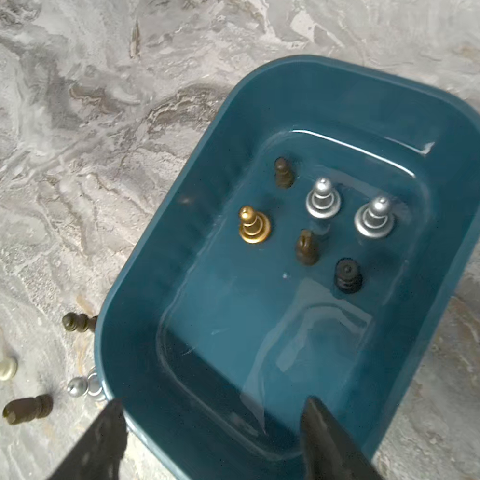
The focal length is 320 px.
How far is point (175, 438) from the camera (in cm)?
18.9
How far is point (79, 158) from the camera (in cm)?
34.0
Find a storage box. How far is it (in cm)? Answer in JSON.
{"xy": [343, 94], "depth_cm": 22.2}
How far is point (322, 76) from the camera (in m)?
0.219
